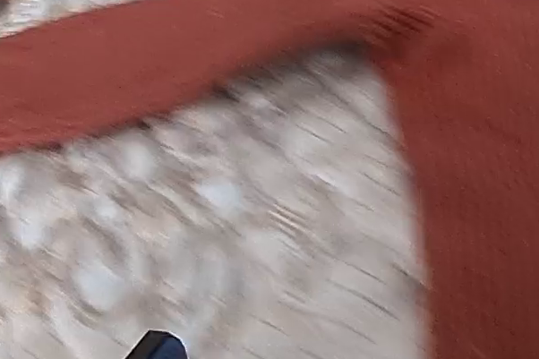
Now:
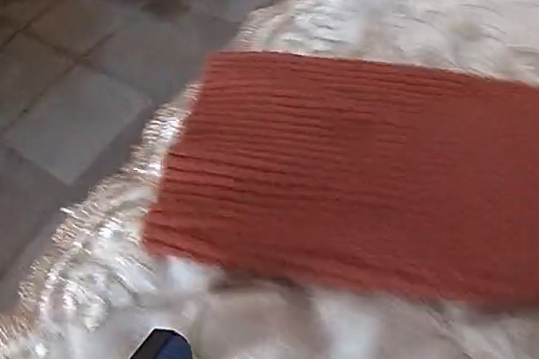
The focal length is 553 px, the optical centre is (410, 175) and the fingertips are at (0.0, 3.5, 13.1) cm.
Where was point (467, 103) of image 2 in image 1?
[91, 24]
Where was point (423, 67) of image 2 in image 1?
[81, 13]
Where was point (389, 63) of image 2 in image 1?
[59, 21]
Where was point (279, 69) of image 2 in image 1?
out of view
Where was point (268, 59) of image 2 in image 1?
out of view
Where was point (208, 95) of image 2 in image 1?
out of view
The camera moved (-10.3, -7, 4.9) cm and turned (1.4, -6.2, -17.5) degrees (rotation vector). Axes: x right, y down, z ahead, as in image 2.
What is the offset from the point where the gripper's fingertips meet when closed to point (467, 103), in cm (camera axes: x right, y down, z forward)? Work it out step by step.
In image 1: (91, 24)
Lens distortion: too large to triangulate
Depth ≈ 16.2 cm
Right of the camera = (x - centre x) * depth / focal length = (467 - 410) * 16.2 / 553 = 1.7 cm
Down from the camera = (y - centre y) * depth / focal length = (103 - 175) * 16.2 / 553 = -2.1 cm
Offset = (right, down, depth) - fingertips = (1.7, -2.1, 16.2) - (0.0, 3.5, 13.1) = (1.7, -5.6, 3.1) cm
Between the fingers? no
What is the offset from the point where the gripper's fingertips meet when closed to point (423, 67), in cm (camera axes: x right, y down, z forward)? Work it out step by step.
In image 1: (81, 13)
Lens distortion: too large to triangulate
Depth ≈ 17.0 cm
Right of the camera = (x - centre x) * depth / focal length = (423 - 410) * 17.0 / 553 = 0.4 cm
Down from the camera = (y - centre y) * depth / focal length = (67 - 175) * 17.0 / 553 = -3.3 cm
Offset = (right, down, depth) - fingertips = (0.4, -3.3, 17.0) - (0.0, 3.5, 13.1) = (0.4, -6.8, 3.9) cm
Between the fingers? no
